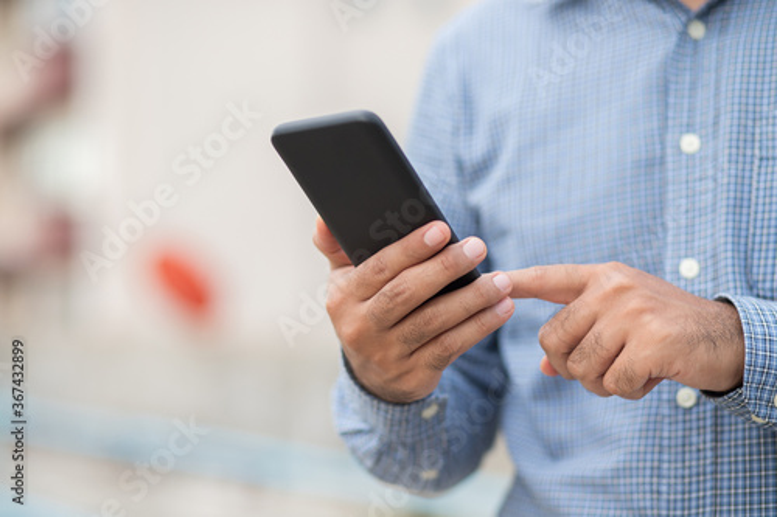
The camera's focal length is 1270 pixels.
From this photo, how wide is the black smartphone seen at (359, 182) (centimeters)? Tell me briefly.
Roughly 6.3 cm.
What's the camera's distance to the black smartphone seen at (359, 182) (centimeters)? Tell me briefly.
75.5 cm.
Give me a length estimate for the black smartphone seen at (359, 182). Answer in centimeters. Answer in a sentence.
It's 14.0 cm long.
